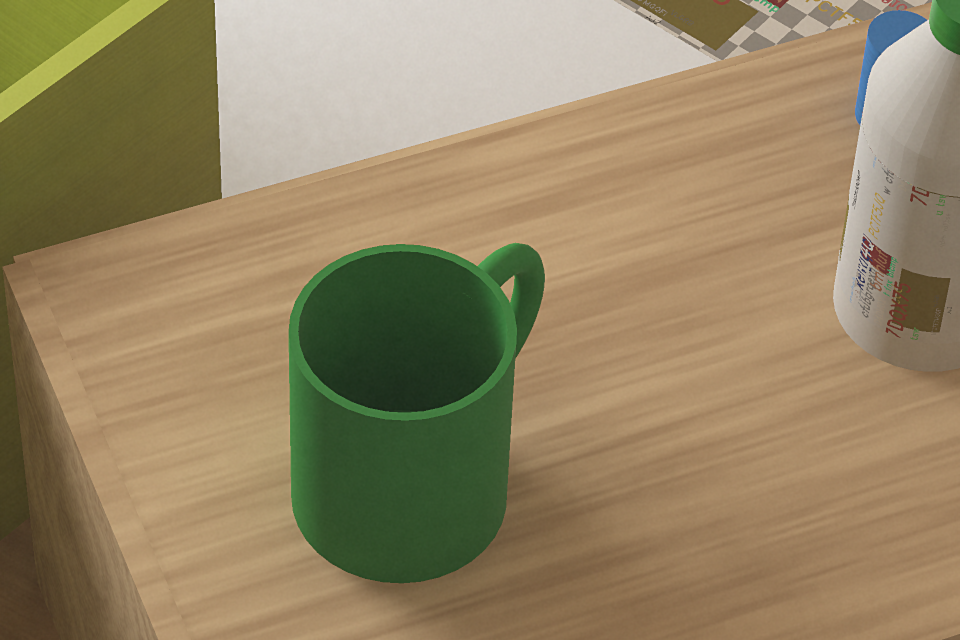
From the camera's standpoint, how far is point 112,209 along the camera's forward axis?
1.308m

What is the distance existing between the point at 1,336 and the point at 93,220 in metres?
0.054

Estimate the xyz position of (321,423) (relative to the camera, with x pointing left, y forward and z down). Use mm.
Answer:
(49, 1097, 32)

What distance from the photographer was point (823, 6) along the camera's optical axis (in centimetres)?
279.0

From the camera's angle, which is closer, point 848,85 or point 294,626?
point 294,626

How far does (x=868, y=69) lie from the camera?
1.257m

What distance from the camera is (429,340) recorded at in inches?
45.48

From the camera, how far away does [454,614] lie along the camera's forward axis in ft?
3.734

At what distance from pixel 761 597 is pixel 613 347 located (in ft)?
0.366

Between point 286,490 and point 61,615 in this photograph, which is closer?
point 286,490

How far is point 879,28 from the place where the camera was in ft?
4.112

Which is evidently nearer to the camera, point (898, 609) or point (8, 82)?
point (898, 609)

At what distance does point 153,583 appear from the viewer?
44.94 inches

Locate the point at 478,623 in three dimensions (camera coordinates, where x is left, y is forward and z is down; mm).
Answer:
(0, 1136, 96)

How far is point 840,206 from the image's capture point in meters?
1.254

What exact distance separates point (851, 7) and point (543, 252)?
1.592 m

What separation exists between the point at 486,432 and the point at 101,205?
253mm
